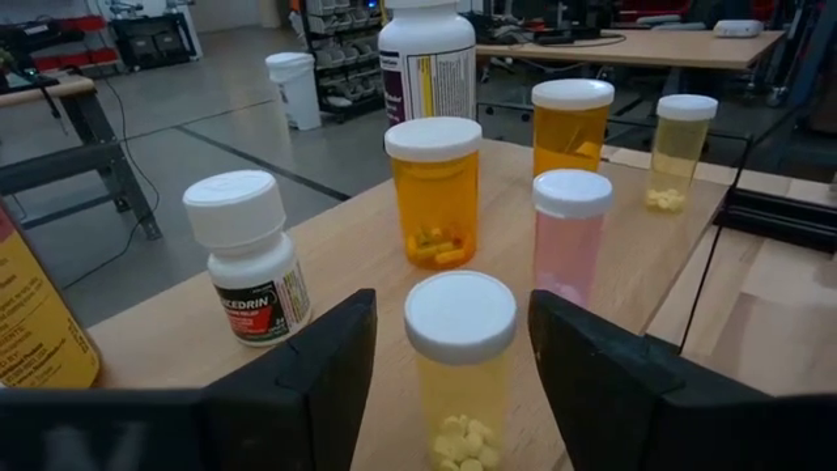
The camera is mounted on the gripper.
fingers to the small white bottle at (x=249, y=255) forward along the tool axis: 0.05 m
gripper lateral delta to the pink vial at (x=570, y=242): right: 0.04 m
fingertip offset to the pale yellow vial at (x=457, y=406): left: 0.00 m, down: 0.02 m and back: 0.01 m
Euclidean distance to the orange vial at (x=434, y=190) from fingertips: 0.09 m
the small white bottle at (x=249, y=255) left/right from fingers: left: 0.07 m
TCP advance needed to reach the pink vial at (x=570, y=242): 0.04 m
